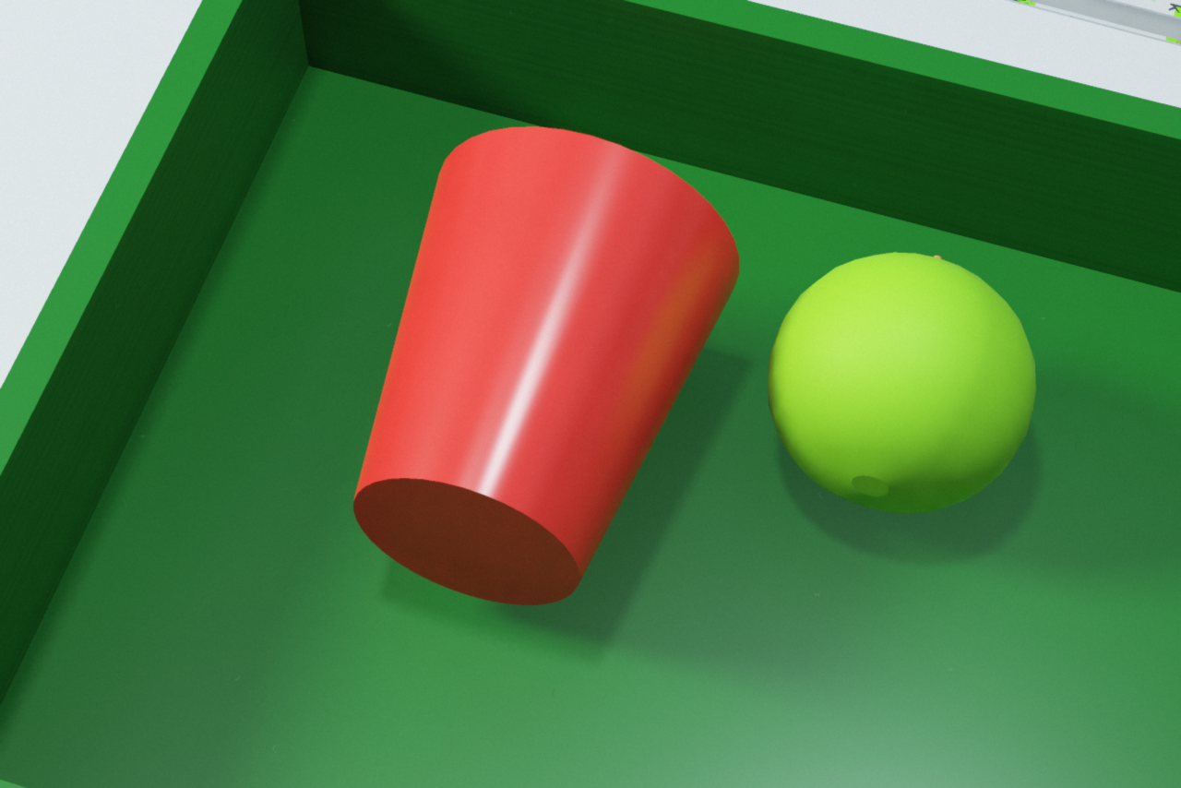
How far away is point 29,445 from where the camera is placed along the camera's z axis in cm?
63.1

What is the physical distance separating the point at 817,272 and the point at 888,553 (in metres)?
0.098

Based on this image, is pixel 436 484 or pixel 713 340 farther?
pixel 713 340

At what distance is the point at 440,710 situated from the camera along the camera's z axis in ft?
2.171

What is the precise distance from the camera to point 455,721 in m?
0.660

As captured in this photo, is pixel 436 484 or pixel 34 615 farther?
pixel 34 615

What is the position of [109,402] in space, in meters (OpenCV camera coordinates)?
(-0.138, 0.003, 0.681)

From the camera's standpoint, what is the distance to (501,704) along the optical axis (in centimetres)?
66.3

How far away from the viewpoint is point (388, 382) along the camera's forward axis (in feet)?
2.115

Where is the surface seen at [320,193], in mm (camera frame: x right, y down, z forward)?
(-85, -63, 751)

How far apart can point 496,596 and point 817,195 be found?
0.584 feet

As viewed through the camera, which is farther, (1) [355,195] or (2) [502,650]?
(1) [355,195]

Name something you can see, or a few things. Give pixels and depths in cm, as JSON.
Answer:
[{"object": "cup", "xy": [537, 358], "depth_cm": 62.4}]

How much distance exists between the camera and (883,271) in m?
0.652

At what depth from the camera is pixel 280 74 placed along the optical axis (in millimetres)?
751

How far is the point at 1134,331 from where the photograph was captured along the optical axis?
726 millimetres

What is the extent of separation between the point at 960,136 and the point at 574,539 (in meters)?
0.180

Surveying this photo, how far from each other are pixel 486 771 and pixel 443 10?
23.5cm
